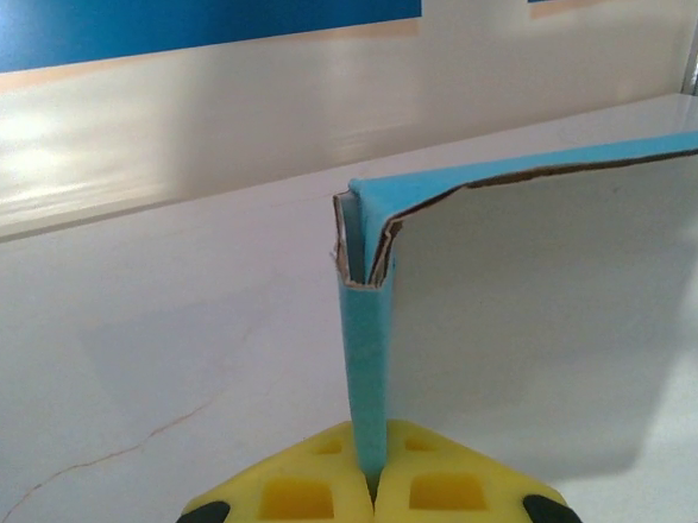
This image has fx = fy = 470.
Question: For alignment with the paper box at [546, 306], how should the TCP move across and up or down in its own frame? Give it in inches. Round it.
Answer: Right 1 in, up 1 in.

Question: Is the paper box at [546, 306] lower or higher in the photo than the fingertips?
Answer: Higher.

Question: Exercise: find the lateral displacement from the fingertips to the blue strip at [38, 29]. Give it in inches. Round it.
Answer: Left 10 in.

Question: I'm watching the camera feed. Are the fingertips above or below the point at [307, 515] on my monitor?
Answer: Above.

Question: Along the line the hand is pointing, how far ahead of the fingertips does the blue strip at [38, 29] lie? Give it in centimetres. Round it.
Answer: About 34 cm.

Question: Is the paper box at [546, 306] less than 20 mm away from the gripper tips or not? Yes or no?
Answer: No.

